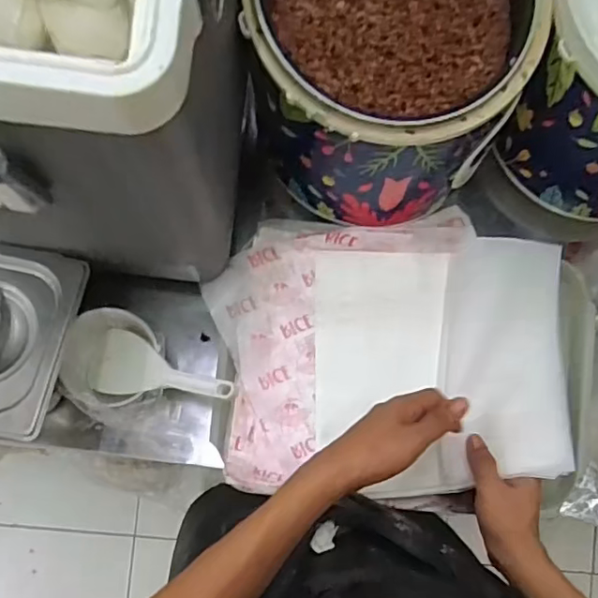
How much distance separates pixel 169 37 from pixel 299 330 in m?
0.353

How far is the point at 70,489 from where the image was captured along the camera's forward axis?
142.7cm

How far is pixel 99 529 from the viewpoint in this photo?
1.404m

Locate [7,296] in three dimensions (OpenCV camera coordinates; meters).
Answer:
(-0.272, 0.007, 0.562)

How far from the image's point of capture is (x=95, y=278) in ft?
2.119

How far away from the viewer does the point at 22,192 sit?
425 mm

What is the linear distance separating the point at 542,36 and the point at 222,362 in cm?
41.3

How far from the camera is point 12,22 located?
0.639m

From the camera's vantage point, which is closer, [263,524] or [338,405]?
[263,524]

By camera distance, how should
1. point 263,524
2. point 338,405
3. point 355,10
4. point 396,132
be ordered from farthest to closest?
point 338,405 > point 355,10 > point 396,132 > point 263,524

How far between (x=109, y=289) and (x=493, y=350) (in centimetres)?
42.3

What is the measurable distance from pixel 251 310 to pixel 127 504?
1015mm

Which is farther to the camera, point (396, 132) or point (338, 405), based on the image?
point (338, 405)

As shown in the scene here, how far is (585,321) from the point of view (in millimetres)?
630

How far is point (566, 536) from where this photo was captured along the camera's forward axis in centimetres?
134.6

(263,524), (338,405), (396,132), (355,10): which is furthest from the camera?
(338,405)

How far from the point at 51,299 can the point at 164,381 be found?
0.127m

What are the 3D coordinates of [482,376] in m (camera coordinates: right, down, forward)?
(0.195, 0.087, 0.593)

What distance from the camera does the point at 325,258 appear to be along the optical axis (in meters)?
0.667

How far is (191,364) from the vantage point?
2.155ft

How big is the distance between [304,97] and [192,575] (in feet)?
1.265

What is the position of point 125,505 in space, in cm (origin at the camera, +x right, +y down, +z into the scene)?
(-45.7, 54.8, 141.8)
